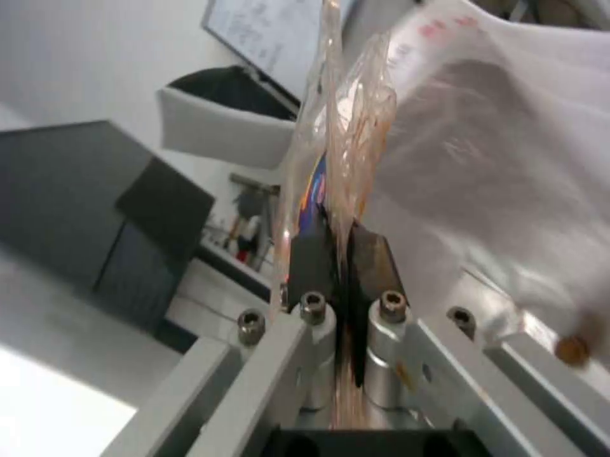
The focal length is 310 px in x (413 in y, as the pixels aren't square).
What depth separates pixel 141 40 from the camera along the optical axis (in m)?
2.414

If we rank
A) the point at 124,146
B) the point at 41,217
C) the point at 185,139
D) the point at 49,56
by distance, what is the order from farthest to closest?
the point at 49,56, the point at 185,139, the point at 124,146, the point at 41,217

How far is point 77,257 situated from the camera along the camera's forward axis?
0.736m

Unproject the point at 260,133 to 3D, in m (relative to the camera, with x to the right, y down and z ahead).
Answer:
(-0.233, -0.360, 1.559)

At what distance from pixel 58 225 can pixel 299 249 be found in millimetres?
889

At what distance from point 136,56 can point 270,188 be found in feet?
4.306

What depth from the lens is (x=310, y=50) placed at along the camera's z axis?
8.069 feet

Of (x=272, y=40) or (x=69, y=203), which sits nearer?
(x=69, y=203)

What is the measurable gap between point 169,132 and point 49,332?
0.997m

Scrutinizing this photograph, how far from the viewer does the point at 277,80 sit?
250.6cm

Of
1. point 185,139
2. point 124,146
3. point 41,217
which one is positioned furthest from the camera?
point 185,139

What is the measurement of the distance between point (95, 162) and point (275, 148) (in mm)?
855

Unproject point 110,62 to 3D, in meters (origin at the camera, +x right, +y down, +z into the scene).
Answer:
(-1.552, -0.991, 2.437)

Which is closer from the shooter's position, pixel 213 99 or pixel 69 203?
pixel 69 203

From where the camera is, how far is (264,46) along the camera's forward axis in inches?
94.68

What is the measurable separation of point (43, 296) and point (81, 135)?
19.99 inches

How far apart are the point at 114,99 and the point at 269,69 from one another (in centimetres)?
128.3

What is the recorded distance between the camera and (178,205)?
1248 mm

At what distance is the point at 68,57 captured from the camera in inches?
94.32

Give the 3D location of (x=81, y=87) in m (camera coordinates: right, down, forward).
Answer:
(-1.803, -0.849, 2.461)

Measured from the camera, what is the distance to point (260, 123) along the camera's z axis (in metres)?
1.489

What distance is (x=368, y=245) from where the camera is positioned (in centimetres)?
12.0

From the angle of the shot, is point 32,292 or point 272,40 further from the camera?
point 272,40
